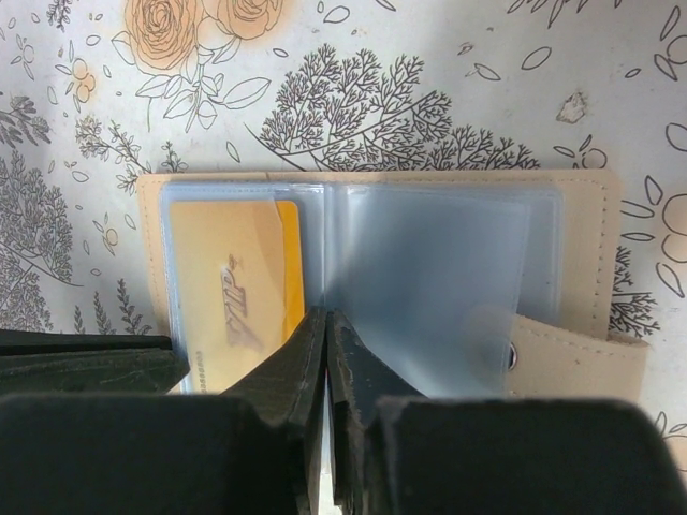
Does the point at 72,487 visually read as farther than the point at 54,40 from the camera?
No

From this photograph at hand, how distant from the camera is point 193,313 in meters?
0.173

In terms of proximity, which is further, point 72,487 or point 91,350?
point 91,350

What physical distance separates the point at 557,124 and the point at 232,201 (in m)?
0.101

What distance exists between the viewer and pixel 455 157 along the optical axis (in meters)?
0.131

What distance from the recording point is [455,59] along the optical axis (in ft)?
0.418

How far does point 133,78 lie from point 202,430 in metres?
0.184

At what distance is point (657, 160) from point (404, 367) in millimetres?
87

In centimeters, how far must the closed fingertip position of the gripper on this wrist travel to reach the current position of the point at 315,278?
1.4

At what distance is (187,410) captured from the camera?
3.3 centimetres

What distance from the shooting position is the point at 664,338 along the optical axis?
116 mm

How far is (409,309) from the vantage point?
0.142 metres

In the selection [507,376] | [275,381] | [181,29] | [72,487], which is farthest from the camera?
[181,29]

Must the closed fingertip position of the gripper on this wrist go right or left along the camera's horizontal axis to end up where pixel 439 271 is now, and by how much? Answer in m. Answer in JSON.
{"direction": "right", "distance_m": 0.033}

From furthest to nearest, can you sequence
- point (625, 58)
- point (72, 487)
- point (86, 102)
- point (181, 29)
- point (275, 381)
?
1. point (86, 102)
2. point (181, 29)
3. point (625, 58)
4. point (275, 381)
5. point (72, 487)

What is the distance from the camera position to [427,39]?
0.130 metres

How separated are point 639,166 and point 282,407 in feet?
0.331

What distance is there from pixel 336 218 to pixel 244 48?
67mm

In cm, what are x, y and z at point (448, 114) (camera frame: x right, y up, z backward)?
(2.9, 4.0, -13.0)

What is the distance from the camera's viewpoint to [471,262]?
131 millimetres

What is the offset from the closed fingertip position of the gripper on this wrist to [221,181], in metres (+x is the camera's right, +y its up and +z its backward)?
(-0.038, 0.047, -0.015)

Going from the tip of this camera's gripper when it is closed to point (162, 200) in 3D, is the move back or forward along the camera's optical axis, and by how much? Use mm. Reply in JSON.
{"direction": "forward", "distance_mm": 23}

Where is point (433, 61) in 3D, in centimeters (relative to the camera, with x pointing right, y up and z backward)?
(2.5, 5.4, -13.0)

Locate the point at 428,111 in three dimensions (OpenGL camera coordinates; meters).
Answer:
(0.024, 0.041, -0.133)

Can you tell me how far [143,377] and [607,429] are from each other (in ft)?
0.542

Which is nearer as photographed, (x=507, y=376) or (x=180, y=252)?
(x=507, y=376)

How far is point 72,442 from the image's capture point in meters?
0.031
